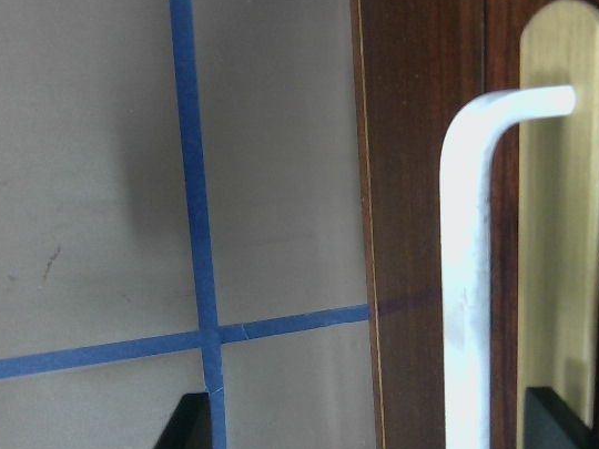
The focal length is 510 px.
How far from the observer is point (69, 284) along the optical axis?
25.6 cm

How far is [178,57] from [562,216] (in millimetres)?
188

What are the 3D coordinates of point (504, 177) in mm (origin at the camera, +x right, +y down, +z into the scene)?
(65, -15, 160)

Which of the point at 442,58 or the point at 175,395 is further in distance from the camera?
the point at 175,395

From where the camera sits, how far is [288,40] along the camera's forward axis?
0.851 feet

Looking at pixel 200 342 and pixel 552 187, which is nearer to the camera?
pixel 552 187

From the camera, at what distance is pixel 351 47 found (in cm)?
26.9

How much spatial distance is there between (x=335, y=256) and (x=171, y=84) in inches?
4.92

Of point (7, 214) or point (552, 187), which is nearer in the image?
point (552, 187)

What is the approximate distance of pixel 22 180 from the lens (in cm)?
24.1

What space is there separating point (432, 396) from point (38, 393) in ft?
0.63

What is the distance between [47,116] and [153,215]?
2.55 inches

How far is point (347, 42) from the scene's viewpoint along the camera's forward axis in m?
0.27

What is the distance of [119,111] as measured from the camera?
24.6cm

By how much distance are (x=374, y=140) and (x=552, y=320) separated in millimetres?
139

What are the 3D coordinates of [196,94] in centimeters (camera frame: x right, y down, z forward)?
(-5.0, -6.4, 25.3)

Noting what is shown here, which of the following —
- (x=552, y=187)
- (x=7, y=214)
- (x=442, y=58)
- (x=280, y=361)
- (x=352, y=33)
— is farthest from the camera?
(x=280, y=361)

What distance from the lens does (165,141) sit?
0.25 metres

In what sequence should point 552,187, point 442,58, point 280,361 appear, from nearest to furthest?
1. point 552,187
2. point 442,58
3. point 280,361

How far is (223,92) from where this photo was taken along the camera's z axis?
0.26m

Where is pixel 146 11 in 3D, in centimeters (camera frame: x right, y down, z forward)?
(-7.1, -9.9, 24.0)

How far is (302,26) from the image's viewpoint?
10.23 inches

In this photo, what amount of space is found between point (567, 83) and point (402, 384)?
7.50 inches
